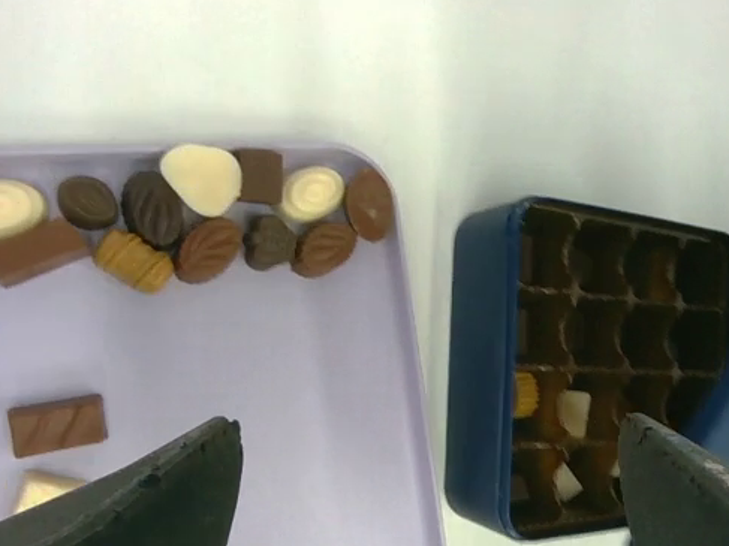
The z-distance from the camera to the lilac tray is 32.2 centimetres.
The brown bar at (59, 424) is approximately 2.0 centimetres in width.
